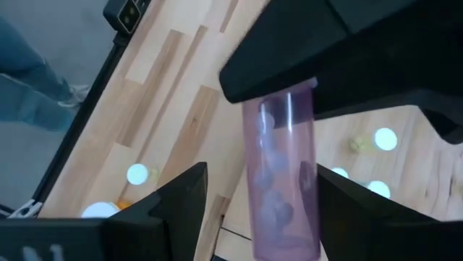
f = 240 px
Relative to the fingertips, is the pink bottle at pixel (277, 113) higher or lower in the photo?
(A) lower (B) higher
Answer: B
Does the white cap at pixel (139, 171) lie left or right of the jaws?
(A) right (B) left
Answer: B
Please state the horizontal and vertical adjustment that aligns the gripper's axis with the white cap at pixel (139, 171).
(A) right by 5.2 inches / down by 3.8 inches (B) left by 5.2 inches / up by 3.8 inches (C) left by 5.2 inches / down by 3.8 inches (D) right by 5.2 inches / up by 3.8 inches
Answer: C
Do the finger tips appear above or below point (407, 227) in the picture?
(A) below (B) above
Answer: B
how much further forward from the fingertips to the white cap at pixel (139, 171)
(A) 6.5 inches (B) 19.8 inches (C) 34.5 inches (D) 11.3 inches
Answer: A
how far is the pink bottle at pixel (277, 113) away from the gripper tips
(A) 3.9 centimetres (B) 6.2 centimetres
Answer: A
